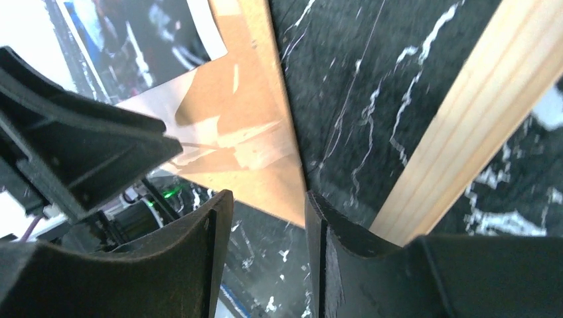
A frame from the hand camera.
What lateral offset do the fingertips have to make up to be aligned with the wood strip at pixel column 512, row 67? No need to be exact.
right by 6 centimetres

Tell me how far into the scene the wood strip at pixel column 512, row 67 sits, measured from the camera. No need to be exact.
around 7 centimetres

